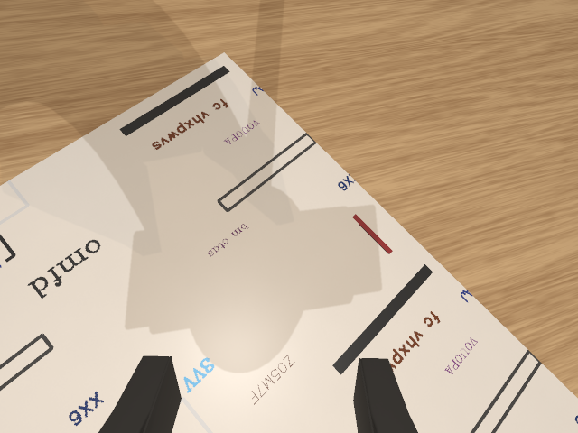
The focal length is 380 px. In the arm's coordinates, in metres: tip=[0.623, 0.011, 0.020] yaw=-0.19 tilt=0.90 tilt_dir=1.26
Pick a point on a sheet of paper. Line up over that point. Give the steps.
Sheet of paper: at (237, 283)
Where the gripper would land if lowered vertically: (257, 373)
Error right in the picture ≈ -0.012 m
Error up in the picture ≈ 0.042 m
Picture right, in the arm's axes = (cos(yaw), sin(yaw)) = (cos(-0.19), sin(-0.19)) = (0.982, -0.189)
Picture up, in the arm's axes = (-sin(yaw), cos(yaw)) = (0.189, 0.982)
Move = error right × picture right + error up × picture up = -0.012 × (0.982, -0.189) + 0.042 × (0.189, 0.982) = (-0.004, 0.044) m
Target = tip + move = (0.623, 0.011) + (-0.004, 0.044) = (0.619, 0.055) m
Distance to move = √((-0.004)² + 0.044²) = 0.044 m
Lined up before the move (within 0.02 m)? 0.044 ≥ 0.02, so no
